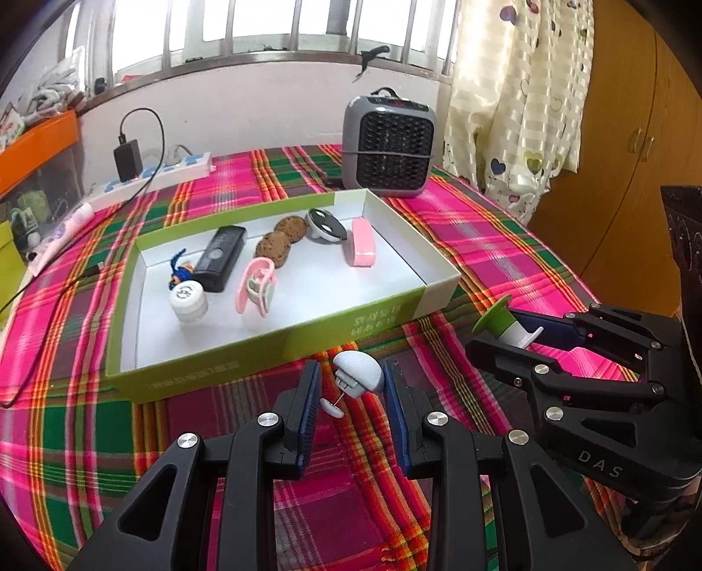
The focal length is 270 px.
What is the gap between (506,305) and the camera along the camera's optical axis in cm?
14.3

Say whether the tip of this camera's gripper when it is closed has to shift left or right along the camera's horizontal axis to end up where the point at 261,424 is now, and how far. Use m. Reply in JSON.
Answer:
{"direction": "left", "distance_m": 0.028}

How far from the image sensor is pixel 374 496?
11.2 centimetres

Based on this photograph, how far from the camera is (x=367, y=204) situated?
275mm

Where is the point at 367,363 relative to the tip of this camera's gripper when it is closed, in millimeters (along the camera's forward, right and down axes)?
(-19, 7, -8)

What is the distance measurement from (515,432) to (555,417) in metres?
0.023

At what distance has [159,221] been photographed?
262 mm

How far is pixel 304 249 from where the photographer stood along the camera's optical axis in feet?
0.789

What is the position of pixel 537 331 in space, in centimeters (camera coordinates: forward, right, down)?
(13.0, 10.8, 1.9)

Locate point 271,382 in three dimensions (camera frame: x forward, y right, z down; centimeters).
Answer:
(15.2, -4.8, 5.0)

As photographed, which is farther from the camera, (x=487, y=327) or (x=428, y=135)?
(x=428, y=135)

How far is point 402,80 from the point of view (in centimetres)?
50.1

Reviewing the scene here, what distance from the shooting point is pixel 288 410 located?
8.5 centimetres

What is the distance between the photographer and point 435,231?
0.959 ft

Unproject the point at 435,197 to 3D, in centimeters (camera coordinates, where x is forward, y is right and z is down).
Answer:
(36.6, 12.4, -14.8)

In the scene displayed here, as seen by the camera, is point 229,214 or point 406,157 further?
point 406,157

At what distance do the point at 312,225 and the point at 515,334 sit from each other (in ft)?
0.601

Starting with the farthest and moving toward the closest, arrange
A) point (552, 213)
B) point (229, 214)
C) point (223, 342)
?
point (552, 213) → point (229, 214) → point (223, 342)

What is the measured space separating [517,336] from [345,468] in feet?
0.387

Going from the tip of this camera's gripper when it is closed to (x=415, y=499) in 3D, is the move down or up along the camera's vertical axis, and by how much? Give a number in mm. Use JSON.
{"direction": "down", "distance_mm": 71}

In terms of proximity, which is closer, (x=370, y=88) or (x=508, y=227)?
(x=508, y=227)

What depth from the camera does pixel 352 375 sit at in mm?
109

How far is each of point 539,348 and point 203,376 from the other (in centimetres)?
25.0

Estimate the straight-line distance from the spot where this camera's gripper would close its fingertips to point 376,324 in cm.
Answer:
5.0

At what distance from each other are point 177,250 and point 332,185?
0.729 feet

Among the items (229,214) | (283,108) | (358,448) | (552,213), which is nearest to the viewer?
(358,448)

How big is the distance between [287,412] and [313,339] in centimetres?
7.2
